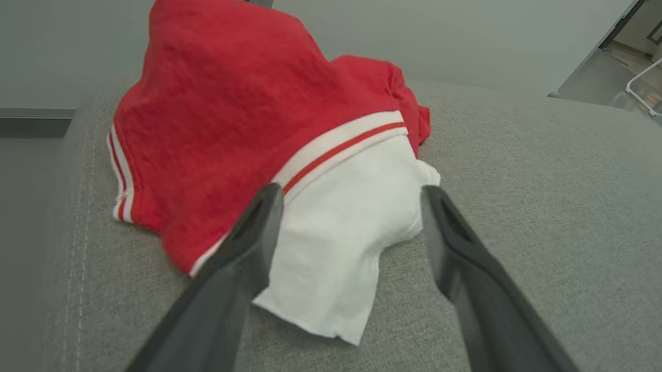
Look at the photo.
please estimate depth for point x=9, y=304
A) 0.870 meters
B) 0.439 meters
B

Relative to the camera, is point x=118, y=147 farther off than point x=544, y=202?
A) No
B) Yes
A

Check whether point x=488, y=302 lies at a greater depth than point x=322, y=164.
A) No
B) Yes
A

So how far away from us is point x=305, y=233 in this picture?
A) 0.172 meters
B) 0.448 meters
C) 0.278 meters
D) 0.722 meters
A

dist point x=322, y=164 to point x=9, y=304?
A) 0.954 meters
B) 3.365 meters
C) 1.792 meters
D) 0.508 meters
D

